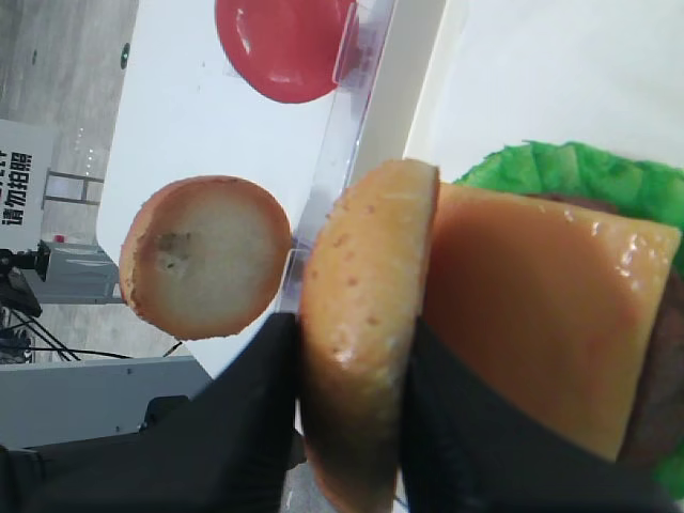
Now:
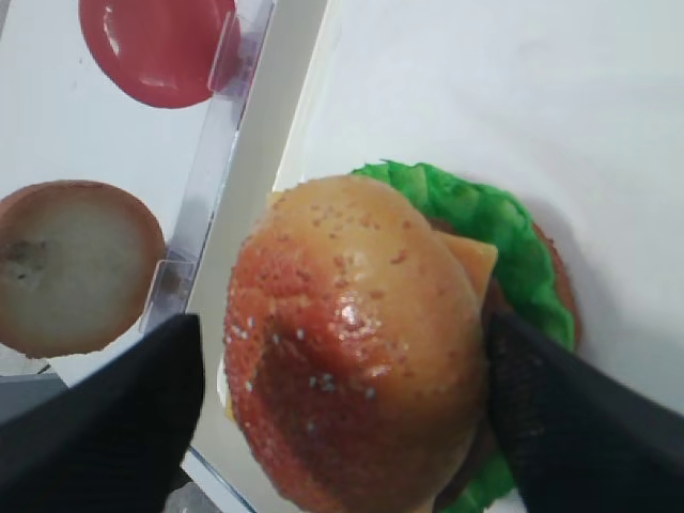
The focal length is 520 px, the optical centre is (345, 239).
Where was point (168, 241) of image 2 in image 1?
[294, 230]
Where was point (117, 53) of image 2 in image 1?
[248, 53]
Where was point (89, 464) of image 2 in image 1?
on the gripper
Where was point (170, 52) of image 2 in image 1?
[297, 47]
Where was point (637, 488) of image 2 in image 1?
on the gripper
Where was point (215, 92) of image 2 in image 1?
[339, 84]
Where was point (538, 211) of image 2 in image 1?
out of view
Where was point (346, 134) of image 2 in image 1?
[476, 116]
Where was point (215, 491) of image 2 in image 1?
hidden
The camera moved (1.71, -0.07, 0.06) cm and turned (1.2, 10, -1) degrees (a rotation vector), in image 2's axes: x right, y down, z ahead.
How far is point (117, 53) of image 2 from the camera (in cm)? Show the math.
Match in image 1: (248, 53)
Lens distortion: small
Without the rotation = (248, 53) rotated by (-1.2, -10, 1) degrees = (154, 54)
Parallax in x = 154 − 117 = 37 px
Pixels from centre = 154 − 345 = -191 px
Depth = (focal length × move right − pixels from centre × move ahead) ÷ parallax = (520 × 1.71 − (-191) × 0.06) ÷ 37 = (889.2 − (-11.46)) ÷ 37 = 900.66 ÷ 37 = 24.3 cm
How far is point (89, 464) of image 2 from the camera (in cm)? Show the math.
Match in image 1: it moves with the camera, so can't triangulate
Depth ≈ 7.0 cm
